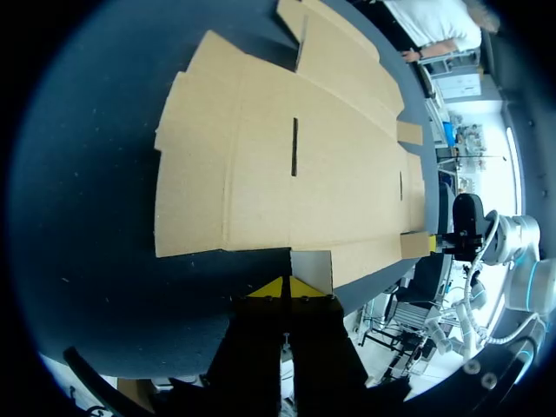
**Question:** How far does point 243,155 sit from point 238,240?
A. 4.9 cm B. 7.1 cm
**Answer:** A

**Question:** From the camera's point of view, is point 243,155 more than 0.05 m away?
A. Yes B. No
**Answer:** A

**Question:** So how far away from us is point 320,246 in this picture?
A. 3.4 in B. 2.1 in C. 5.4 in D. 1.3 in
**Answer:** C

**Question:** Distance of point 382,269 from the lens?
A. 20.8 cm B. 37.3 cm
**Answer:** A

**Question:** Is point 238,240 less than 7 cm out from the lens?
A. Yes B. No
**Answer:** B

